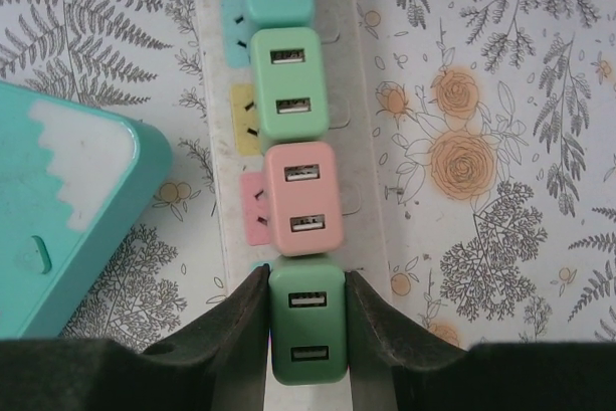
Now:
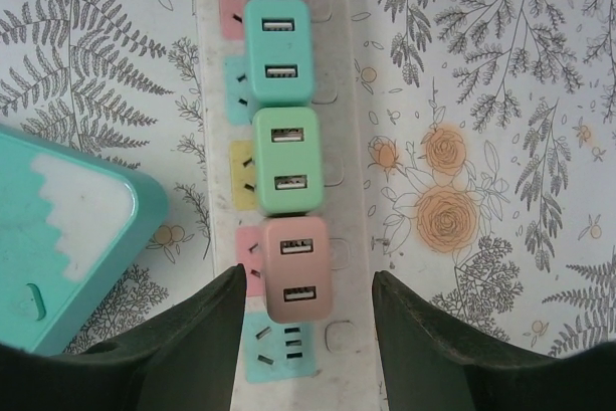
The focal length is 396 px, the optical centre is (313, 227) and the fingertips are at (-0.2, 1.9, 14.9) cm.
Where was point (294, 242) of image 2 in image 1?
[299, 168]
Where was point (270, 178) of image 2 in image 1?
[272, 102]
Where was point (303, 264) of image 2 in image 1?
[310, 192]
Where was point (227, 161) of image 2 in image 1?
[228, 105]
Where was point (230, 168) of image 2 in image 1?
[232, 112]
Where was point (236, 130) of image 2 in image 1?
[236, 72]
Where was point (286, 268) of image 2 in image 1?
[292, 196]
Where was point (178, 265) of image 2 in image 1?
[186, 223]
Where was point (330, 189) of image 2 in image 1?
[336, 131]
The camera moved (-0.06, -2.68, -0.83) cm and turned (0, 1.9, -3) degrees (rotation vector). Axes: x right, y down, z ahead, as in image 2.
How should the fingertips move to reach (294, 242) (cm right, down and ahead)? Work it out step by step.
Same point in image 1: (299, 168)
Lens distortion: small
Without the rotation = (299, 168) rotated by (0, -1.9, 3) degrees = (289, 167)
Disparity in y = 167 - 242 = -75 px
Pixels from centre = 167 - 227 = -60 px
Depth = (focal length · move down - pixels from centre · move ahead) / disparity = (396 · (-2.68) - (-60) · (-0.83)) / (-75) = (-1061.28 - 49.8) / (-75) = -1111.08 / (-75) = 14.8 cm
Right of the camera = (x - centre x) · depth / focal length = (294 - 313) · 14.8 / 396 = -0.7 cm
Down from the camera = (y - centre y) · depth / focal length = (242 - 227) · 14.8 / 396 = 0.6 cm
Offset = (right, down, depth) - fingertips = (-0.7, 0.6, 14.8) - (-0.2, 1.9, 14.9) = (-0.5, -1.3, -0.1) cm
Between the fingers? maybe
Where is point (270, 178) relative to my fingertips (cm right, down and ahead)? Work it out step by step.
Same point in image 1: (272, 102)
Lens distortion: small
Without the rotation = (272, 102) rotated by (0, -1.9, 3) degrees = (265, 99)
Disparity in y = 99 - 178 = -79 px
Pixels from centre = 99 - 227 = -128 px
Depth = (focal length · move down - pixels from centre · move ahead) / disparity = (396 · (-2.68) - (-128) · (-0.83)) / (-79) = (-1061.28 - 106.24) / (-79) = -1167.52 / (-79) = 14.8 cm
Right of the camera = (x - centre x) · depth / focal length = (270 - 313) · 14.8 / 396 = -1.6 cm
Down from the camera = (y - centre y) · depth / focal length = (178 - 227) · 14.8 / 396 = -1.8 cm
Offset = (right, down, depth) - fingertips = (-1.6, -1.8, 14.8) - (-0.2, 1.9, 14.9) = (-1.4, -3.7, -0.1) cm
Between the fingers? no
